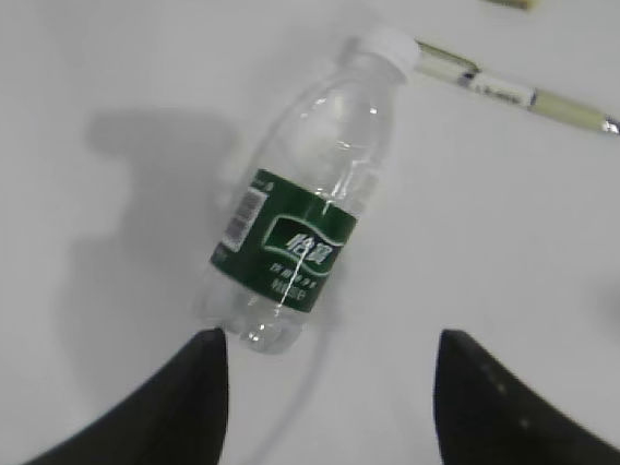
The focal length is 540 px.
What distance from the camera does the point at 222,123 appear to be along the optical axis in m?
0.323

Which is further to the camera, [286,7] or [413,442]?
[286,7]

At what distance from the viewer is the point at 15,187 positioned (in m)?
0.338

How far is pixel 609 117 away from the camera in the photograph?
0.290 m

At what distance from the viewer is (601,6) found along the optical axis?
298 millimetres

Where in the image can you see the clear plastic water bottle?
(301, 212)

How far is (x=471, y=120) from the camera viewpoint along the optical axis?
0.302 meters

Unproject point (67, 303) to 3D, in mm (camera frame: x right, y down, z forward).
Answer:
(-145, 43, 327)

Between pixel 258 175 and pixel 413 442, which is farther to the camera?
pixel 413 442

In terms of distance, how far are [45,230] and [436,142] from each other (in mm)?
240

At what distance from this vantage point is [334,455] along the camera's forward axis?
0.975ft

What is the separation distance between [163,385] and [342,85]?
253 mm

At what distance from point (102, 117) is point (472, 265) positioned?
0.782 ft

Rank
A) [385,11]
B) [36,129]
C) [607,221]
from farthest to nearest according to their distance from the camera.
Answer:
[36,129] > [385,11] > [607,221]

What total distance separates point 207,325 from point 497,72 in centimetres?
21.9

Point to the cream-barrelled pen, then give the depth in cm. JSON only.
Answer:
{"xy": [520, 90], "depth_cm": 29.4}

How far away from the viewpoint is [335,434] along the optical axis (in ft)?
0.978

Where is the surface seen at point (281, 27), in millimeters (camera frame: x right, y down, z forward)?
(-17, -123, 323)

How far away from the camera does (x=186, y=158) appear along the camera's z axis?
1.063 ft
